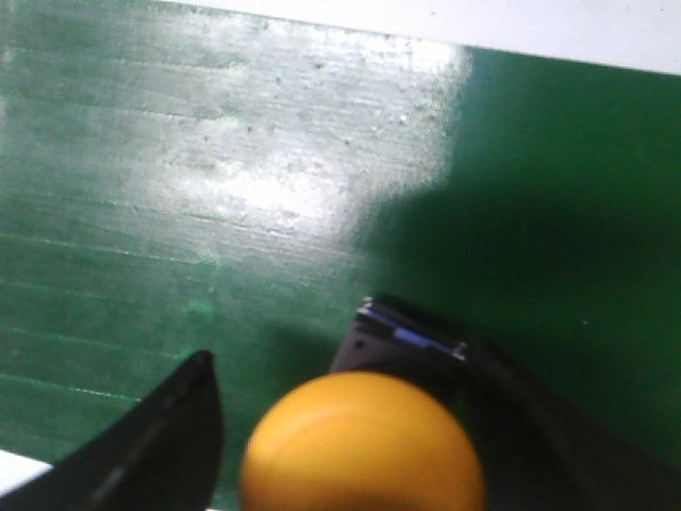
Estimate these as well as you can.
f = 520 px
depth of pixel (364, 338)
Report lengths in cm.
about 14.5 cm
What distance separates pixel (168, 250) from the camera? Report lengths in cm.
about 16.4 cm
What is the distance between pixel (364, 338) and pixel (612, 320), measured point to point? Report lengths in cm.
about 6.8 cm
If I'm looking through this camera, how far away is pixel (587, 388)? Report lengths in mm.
about 147 mm
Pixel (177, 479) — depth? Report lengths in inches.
about 3.4 in
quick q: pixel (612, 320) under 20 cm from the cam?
yes
